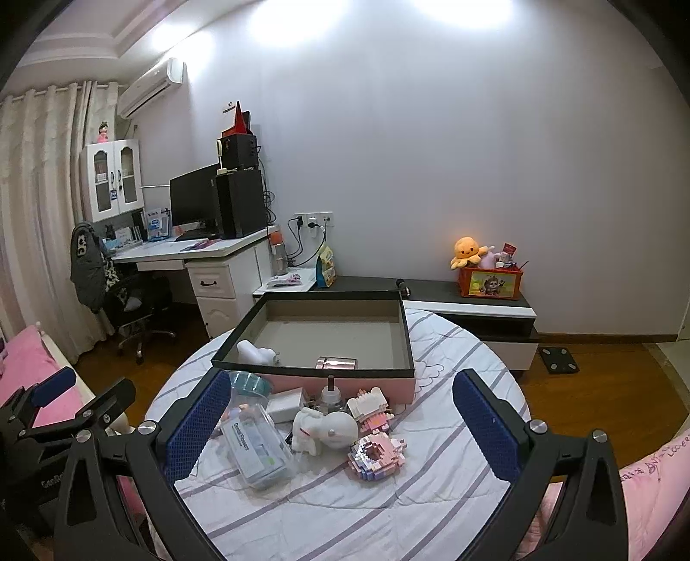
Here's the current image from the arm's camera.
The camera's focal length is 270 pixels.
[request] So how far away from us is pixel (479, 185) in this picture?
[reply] 47 inches
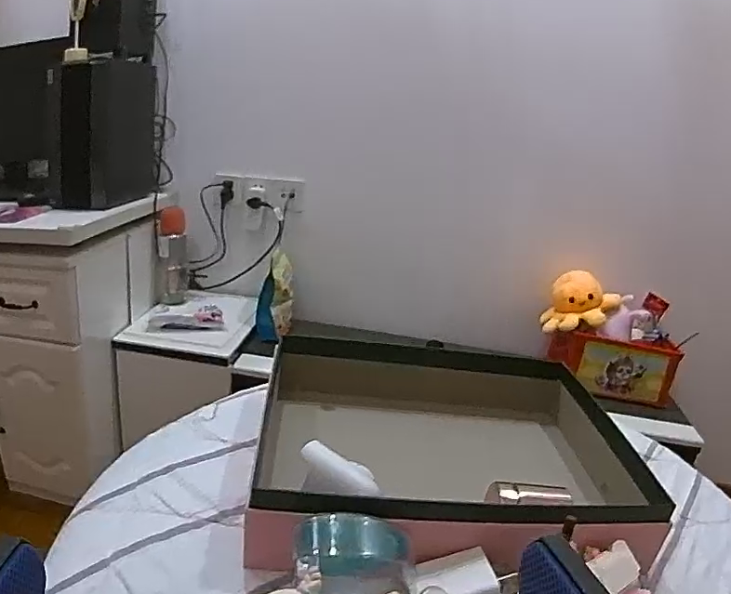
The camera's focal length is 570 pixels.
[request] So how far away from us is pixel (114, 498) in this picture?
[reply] 13 inches
